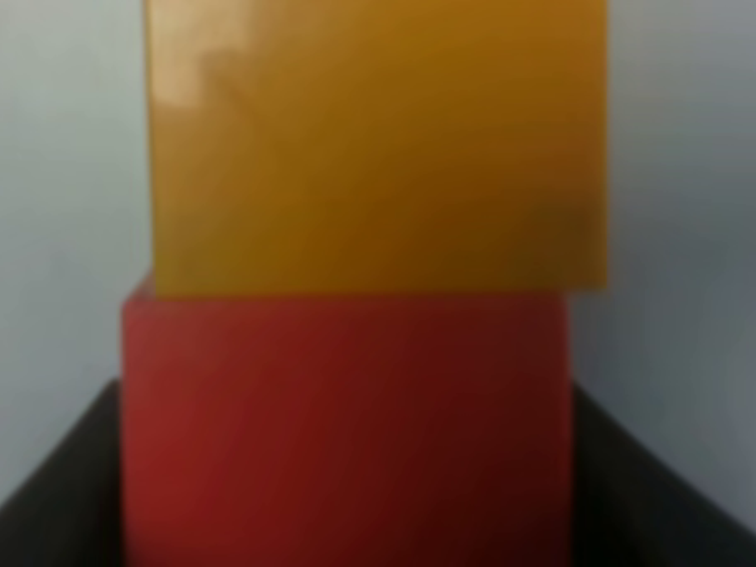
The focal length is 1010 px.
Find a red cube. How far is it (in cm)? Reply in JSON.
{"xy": [305, 433], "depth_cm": 8.8}
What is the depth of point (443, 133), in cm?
8.8
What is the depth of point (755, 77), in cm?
12.0
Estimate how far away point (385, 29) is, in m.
0.087
